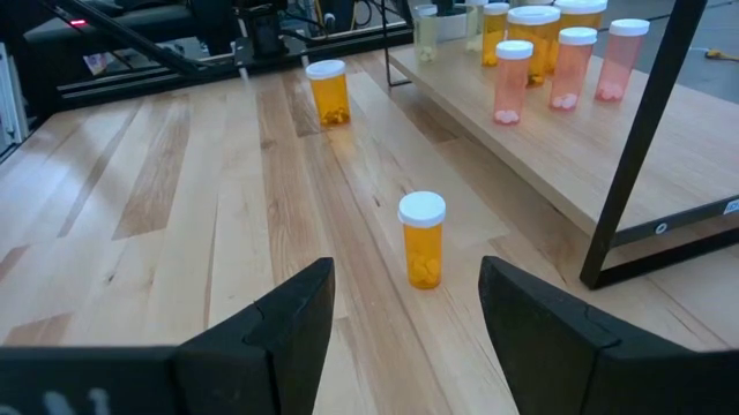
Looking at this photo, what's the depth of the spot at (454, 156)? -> It's about 37.1 cm away.
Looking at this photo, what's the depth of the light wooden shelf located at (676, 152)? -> It's about 25.8 cm away.
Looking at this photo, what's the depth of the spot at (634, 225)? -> It's about 20.7 cm away.
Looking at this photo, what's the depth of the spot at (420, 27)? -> It's about 44.1 cm away.
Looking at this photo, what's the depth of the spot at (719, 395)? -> It's about 3.9 cm away.
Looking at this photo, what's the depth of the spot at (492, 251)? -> It's about 26.5 cm away.
